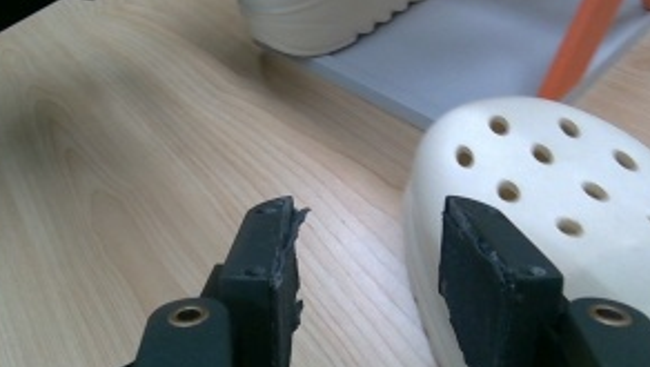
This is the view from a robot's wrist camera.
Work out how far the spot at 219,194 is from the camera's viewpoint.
About 0.282 m from the camera.
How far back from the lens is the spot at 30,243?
0.294 m.
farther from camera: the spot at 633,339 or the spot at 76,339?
The spot at 76,339, it's more distant.
